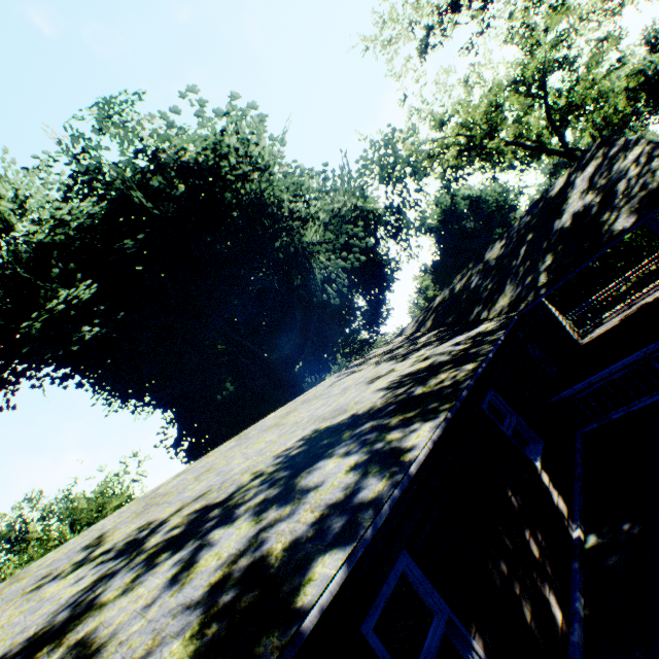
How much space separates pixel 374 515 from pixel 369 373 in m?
6.96

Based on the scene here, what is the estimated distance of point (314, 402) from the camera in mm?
8961

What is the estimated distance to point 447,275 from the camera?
260 feet

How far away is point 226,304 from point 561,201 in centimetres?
1262

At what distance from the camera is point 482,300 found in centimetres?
1055

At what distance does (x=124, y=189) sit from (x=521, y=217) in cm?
1689

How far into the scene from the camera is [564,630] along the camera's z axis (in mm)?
4512

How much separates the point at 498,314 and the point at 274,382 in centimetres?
1626

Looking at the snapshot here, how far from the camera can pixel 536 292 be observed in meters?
8.05

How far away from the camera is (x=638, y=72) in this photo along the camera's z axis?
58.9 metres

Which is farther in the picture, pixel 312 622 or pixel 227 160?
pixel 227 160

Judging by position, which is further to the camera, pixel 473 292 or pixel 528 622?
pixel 473 292

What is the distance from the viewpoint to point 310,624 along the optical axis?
202 centimetres

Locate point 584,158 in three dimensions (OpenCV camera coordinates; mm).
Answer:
(8333, -5606, 10773)

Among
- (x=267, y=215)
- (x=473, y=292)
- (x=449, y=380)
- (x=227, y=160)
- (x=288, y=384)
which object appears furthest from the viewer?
(x=288, y=384)

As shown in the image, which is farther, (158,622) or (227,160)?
(227,160)

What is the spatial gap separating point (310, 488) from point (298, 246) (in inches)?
569

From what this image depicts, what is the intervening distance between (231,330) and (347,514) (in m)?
21.9

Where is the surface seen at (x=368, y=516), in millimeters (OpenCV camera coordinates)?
(307, 1487, 2621)

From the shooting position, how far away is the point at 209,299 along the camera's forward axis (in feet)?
52.2

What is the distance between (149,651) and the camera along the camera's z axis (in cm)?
225

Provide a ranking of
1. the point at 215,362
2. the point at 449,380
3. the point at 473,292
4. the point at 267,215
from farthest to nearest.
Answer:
the point at 215,362 > the point at 267,215 > the point at 473,292 > the point at 449,380

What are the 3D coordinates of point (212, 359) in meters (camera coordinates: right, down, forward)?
(-7.43, 1.93, 20.94)
